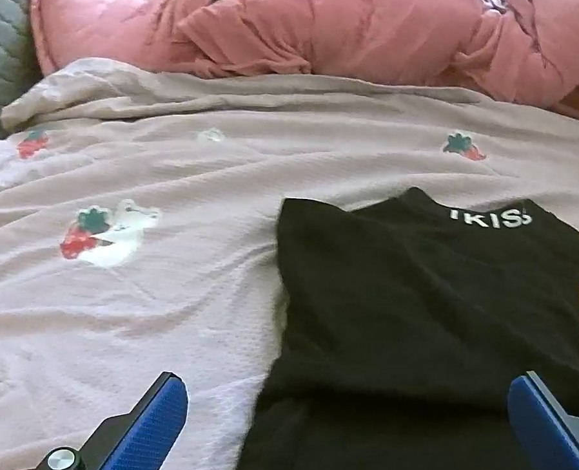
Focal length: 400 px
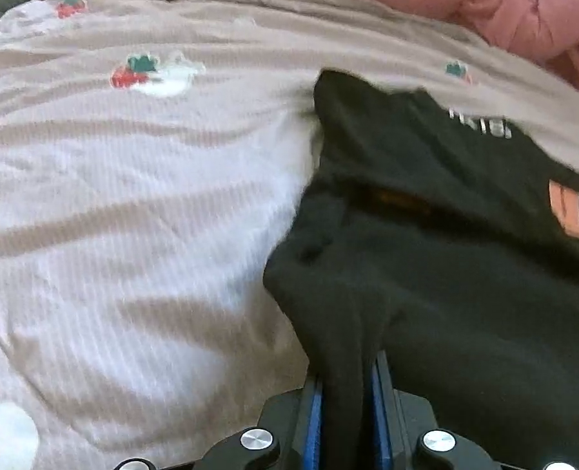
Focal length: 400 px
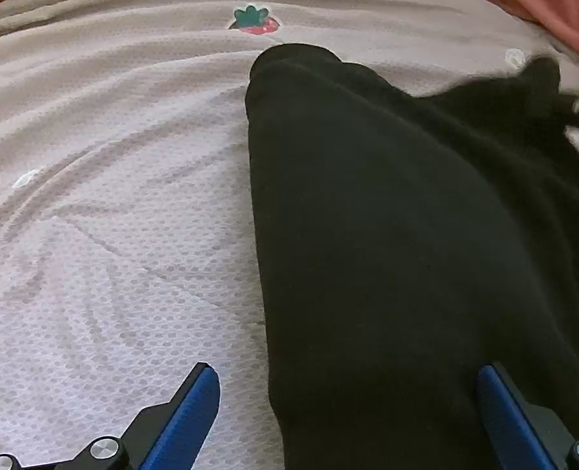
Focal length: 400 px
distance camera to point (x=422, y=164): 15 centimeters.
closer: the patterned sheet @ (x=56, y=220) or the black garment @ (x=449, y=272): The black garment.
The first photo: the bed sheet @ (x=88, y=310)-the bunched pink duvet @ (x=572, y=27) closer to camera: The bed sheet.
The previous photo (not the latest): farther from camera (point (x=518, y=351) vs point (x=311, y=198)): Point (x=311, y=198).
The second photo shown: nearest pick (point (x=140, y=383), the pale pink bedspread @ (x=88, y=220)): Point (x=140, y=383).
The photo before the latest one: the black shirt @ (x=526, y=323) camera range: 22 centimeters.
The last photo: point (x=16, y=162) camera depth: 22 centimeters.
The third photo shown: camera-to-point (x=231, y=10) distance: 35 centimeters.
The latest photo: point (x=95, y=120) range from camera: 24 centimeters.
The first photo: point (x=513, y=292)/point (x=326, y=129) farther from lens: Point (x=326, y=129).
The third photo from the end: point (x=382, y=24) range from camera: 50 centimeters.
